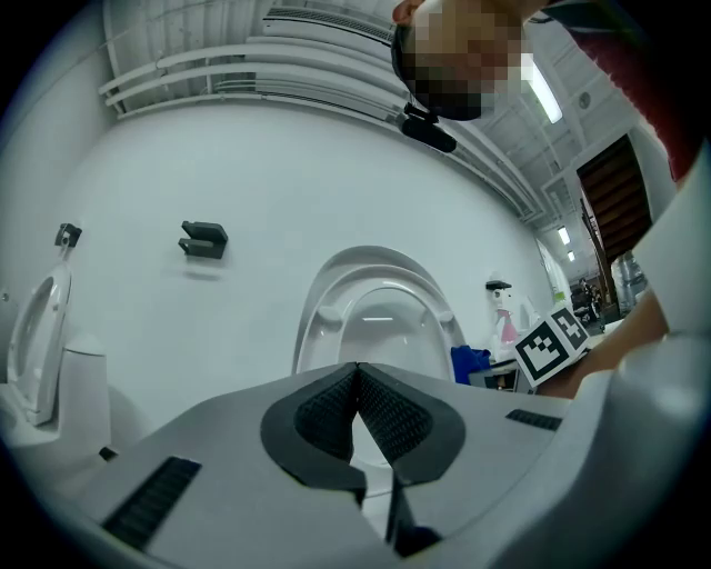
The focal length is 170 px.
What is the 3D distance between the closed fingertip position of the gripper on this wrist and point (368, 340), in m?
0.254

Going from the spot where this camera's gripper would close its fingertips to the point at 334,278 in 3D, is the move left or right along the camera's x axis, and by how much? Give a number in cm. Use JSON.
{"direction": "left", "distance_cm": 5.7}

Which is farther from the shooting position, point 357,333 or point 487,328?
point 487,328

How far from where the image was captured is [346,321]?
0.290 metres

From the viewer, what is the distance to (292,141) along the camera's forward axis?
0.917m

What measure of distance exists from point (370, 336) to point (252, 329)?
439 mm

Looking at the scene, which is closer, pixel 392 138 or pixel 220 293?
pixel 220 293

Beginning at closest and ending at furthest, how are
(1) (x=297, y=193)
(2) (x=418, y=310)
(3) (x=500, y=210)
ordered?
(2) (x=418, y=310), (1) (x=297, y=193), (3) (x=500, y=210)

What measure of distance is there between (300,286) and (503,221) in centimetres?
267.4

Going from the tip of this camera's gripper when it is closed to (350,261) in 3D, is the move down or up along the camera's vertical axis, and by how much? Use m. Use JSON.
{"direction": "up", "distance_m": 0.107}

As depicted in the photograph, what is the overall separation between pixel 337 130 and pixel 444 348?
5.547 ft

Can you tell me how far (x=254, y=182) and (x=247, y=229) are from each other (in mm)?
308

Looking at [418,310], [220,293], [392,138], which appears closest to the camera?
[418,310]

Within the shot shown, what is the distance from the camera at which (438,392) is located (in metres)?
0.062

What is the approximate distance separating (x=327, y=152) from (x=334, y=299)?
1.151 metres

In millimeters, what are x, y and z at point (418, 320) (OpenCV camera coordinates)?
(157, 96, 400)

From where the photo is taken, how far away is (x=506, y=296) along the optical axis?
105.5 cm

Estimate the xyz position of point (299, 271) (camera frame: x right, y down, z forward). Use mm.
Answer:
(-228, -44, 659)

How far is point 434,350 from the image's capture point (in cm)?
37.0

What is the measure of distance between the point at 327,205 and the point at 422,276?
0.636 meters

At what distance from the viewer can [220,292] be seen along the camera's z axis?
52.8cm

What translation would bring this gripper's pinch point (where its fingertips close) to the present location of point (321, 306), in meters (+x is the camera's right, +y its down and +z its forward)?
(-0.068, -0.011, 0.182)

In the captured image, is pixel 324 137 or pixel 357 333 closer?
pixel 357 333

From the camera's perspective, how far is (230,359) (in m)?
0.471

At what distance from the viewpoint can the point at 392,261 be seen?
18.11 inches

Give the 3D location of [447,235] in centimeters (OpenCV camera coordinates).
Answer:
(66.8, -34.8, 110.9)

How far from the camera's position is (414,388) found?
69 mm
